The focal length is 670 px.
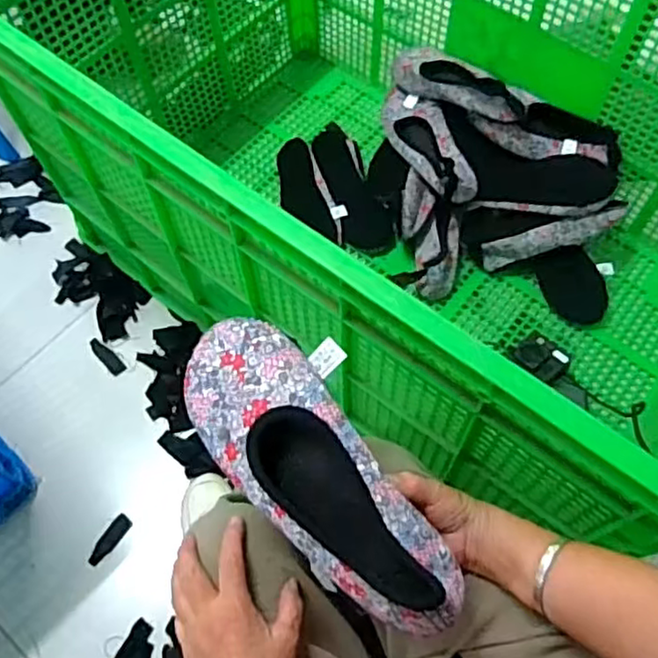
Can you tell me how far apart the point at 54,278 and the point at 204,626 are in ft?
2.776

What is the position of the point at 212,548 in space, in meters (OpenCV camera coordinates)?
(-0.096, 0.182, 0.558)

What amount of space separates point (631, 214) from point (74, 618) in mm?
1102

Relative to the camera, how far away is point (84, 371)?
3.640ft

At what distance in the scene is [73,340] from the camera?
1136 millimetres

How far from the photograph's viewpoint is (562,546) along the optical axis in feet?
1.601

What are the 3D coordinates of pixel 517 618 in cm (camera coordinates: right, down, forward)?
(14.4, 22.1, 50.8)

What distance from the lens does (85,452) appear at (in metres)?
1.055

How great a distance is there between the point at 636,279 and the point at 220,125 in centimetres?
83.8

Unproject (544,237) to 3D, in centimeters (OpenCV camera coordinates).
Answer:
(36.1, -15.2, 110.4)

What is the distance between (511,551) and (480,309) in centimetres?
69.2

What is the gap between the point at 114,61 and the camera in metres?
1.081

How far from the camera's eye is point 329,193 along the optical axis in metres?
1.226

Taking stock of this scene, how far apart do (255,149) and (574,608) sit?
107.4cm

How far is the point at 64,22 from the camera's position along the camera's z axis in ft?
3.188

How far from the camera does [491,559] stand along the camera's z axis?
0.509 meters

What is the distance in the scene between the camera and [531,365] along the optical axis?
3.447ft

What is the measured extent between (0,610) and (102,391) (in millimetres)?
342
